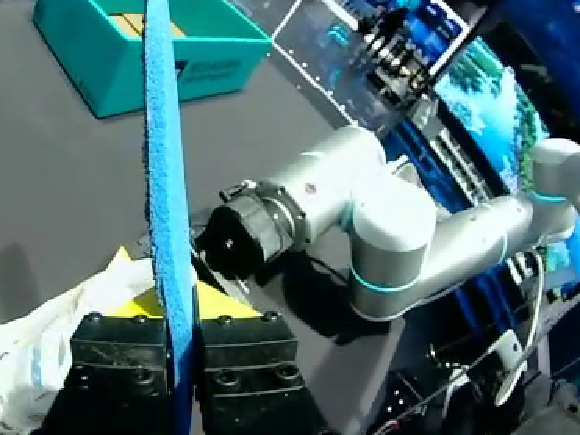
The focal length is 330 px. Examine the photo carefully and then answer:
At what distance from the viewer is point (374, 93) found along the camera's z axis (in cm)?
435.4

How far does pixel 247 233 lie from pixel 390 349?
43.2cm

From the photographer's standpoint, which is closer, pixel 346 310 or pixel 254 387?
pixel 254 387

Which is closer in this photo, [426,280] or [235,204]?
[235,204]

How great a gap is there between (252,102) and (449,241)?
50.3cm

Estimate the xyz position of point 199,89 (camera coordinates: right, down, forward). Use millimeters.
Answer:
(-158, -229, 546)

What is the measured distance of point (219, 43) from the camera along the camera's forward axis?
46.1cm

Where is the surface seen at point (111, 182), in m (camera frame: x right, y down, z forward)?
(-0.221, -0.040, 0.369)

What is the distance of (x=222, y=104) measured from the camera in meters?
0.619

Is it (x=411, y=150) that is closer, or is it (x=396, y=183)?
(x=396, y=183)

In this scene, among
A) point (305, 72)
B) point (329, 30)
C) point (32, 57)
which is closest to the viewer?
point (32, 57)

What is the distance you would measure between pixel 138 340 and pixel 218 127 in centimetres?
53.6

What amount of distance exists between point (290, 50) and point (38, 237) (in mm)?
3775

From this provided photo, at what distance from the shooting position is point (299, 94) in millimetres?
890

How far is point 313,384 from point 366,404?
12.3cm

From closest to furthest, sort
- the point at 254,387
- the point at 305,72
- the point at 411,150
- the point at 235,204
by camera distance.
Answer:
the point at 254,387 → the point at 235,204 → the point at 411,150 → the point at 305,72

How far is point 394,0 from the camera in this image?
15.753 ft

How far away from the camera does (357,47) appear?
492.2cm

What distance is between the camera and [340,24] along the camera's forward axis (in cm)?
510.1

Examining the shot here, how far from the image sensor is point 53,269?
27.0cm

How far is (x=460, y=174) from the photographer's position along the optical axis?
2046mm

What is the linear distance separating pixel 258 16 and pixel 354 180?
3998 millimetres

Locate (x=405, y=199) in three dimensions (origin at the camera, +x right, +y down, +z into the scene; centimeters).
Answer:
(13.4, -1.6, 36.4)
